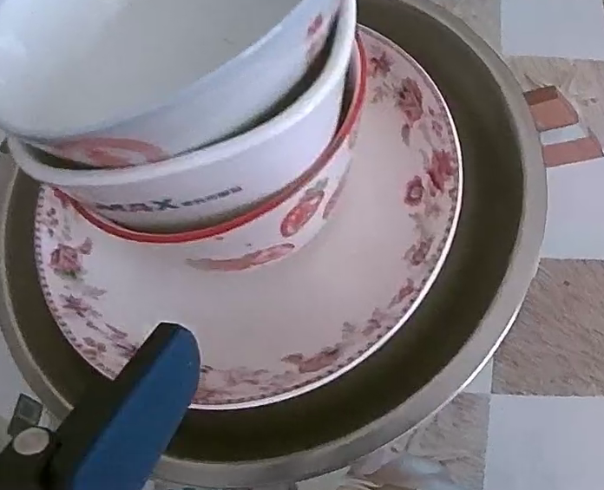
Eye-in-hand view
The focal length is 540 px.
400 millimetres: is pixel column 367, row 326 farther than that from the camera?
no

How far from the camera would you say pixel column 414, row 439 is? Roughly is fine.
198 millimetres

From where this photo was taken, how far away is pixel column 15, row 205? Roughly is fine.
220 millimetres

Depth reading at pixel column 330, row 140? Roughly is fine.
150 millimetres

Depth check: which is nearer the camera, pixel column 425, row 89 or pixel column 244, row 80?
pixel column 244, row 80

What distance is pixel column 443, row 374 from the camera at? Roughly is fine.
155 millimetres

